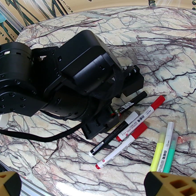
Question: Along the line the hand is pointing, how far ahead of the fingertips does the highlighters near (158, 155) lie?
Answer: 12.4 cm in the pointing direction.

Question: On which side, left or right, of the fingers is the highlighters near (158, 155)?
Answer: Right, judging by the image.

